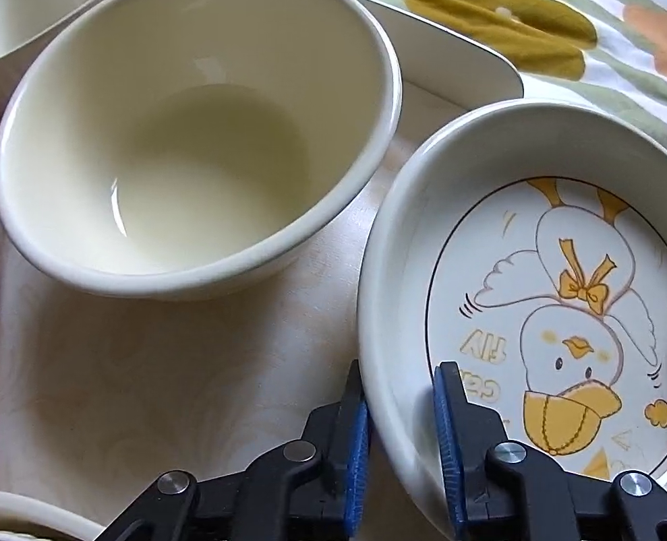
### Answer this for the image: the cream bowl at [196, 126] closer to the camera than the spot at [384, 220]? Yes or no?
No

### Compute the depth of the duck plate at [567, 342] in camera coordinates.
The duck plate at [567, 342] lies at roughly 0.132 metres from the camera.

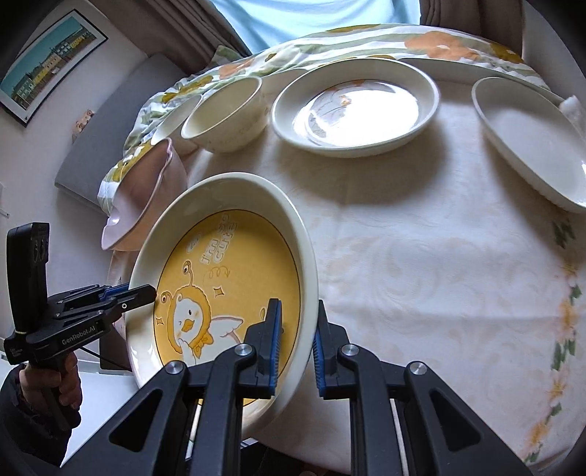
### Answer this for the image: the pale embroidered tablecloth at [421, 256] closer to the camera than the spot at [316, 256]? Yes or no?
Yes

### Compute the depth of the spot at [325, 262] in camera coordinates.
The spot at [325, 262] lies at roughly 0.155 metres from the camera.

